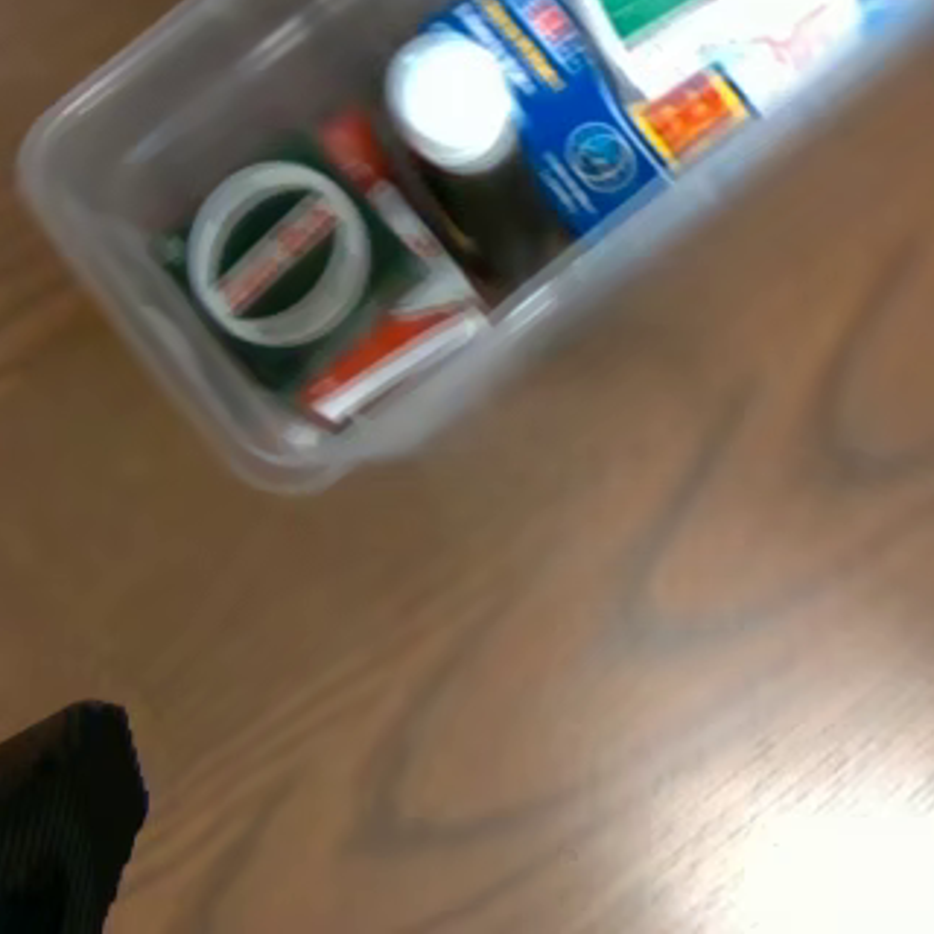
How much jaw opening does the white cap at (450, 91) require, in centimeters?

About 3cm, judging by the image.

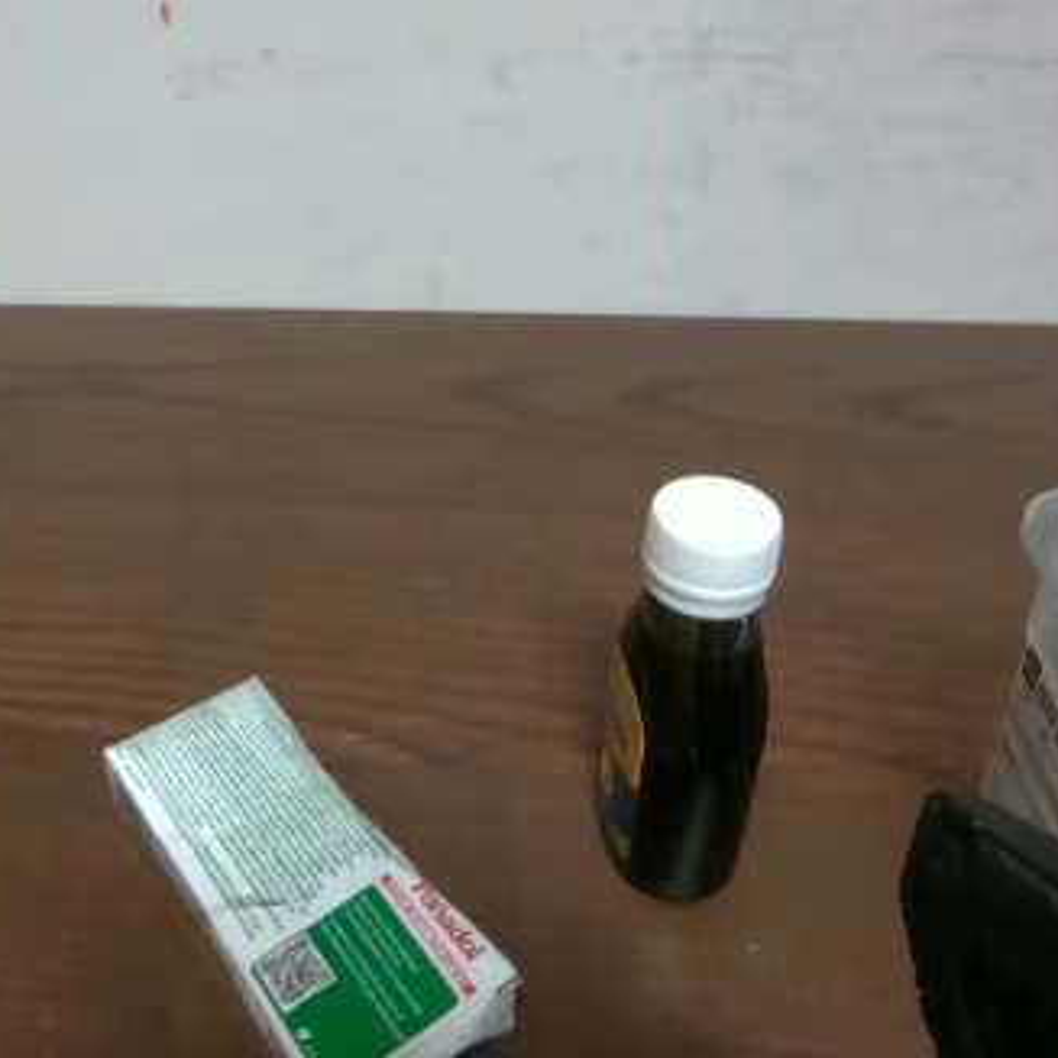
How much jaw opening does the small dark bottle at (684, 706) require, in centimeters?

About 4cm, judging by the image.

